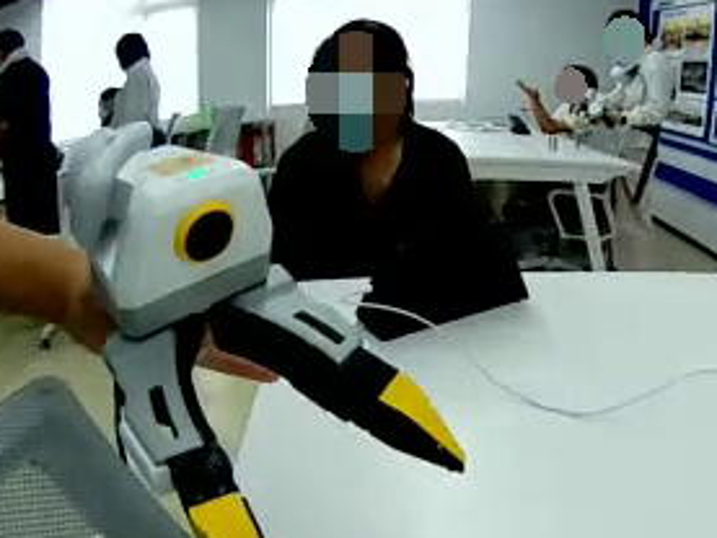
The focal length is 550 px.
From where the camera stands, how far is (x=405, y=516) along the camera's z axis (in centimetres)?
35.1

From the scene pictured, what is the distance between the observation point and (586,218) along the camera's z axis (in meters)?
2.104

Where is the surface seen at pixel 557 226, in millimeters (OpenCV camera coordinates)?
(882, -208, 2338)

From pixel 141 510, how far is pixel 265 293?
0.583 ft

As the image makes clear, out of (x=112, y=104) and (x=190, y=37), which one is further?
(x=190, y=37)

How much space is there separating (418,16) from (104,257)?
4.591m

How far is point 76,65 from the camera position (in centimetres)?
440.0

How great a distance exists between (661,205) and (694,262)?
3.024ft

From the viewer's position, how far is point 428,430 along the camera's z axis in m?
0.218

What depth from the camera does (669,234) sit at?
3.860 metres

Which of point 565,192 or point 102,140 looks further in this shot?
point 565,192

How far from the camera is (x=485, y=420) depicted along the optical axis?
1.480ft

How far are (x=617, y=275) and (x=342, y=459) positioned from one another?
571mm

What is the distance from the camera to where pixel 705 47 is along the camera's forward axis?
10.152 ft

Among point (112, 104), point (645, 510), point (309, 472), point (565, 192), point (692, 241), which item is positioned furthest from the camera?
point (692, 241)

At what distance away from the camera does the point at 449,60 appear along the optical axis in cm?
433.1

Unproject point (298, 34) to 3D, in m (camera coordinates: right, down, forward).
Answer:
(-0.587, -1.987, 4.347)

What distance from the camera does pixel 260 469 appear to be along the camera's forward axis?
412 mm

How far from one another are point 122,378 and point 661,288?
2.451 feet

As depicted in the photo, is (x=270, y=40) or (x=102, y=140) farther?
(x=270, y=40)

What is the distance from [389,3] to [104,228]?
4598mm

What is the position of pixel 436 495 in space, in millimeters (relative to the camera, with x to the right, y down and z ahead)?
(53, 163, 368)

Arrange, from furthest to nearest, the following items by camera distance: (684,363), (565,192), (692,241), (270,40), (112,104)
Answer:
(270,40) > (692,241) > (112,104) > (565,192) > (684,363)
